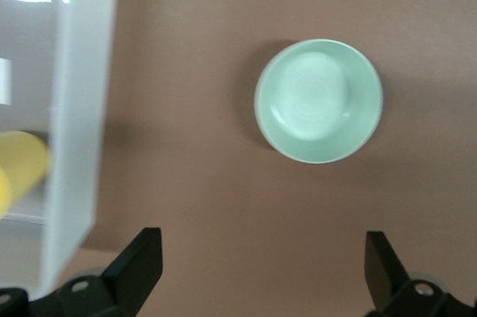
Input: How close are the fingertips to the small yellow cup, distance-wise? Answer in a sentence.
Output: The small yellow cup sits 27.5 centimetres from the gripper's fingertips.
